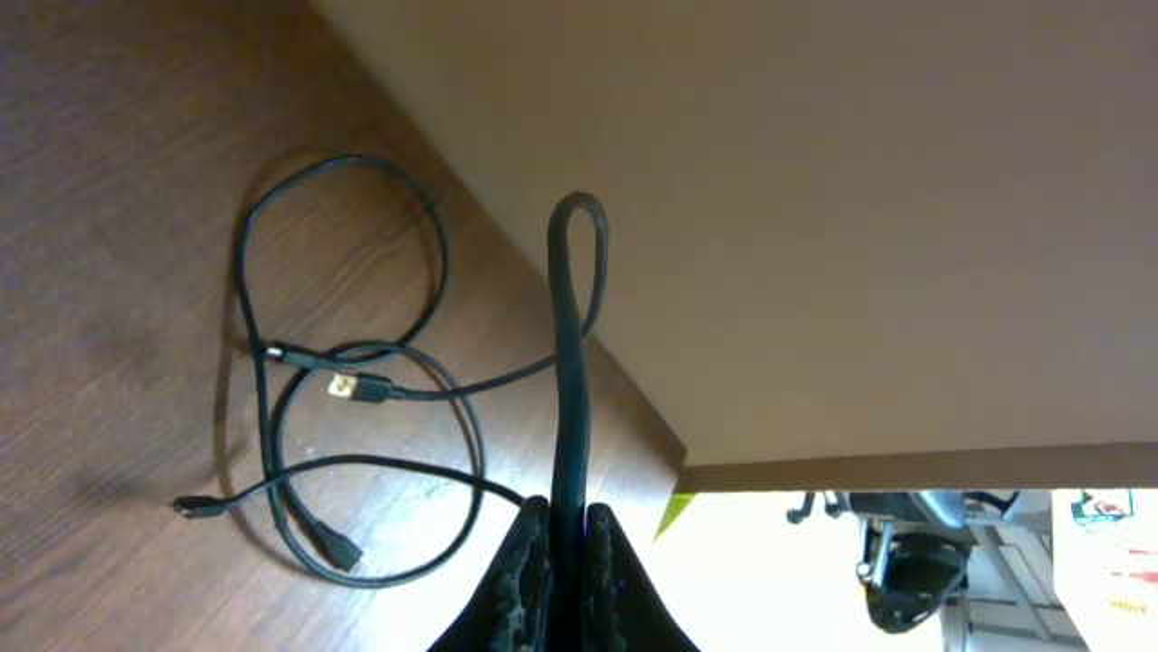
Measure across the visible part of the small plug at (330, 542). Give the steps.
True size ≈ 4.0 cm
Endpoints: (313, 525), (354, 566)
Apparent size = √((354 − 313)² + (566 − 525)²) = 58 px
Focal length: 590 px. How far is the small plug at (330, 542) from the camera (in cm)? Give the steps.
Depth = focal length × true size ÷ apparent size = 590 × 4.0 ÷ 58 = 40.7 cm
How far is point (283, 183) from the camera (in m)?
0.42
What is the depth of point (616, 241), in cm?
52.5
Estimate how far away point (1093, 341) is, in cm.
39.8
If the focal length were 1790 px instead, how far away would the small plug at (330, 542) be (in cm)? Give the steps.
Depth = focal length × true size ÷ apparent size = 1790 × 4.0 ÷ 58 = 123.4 cm
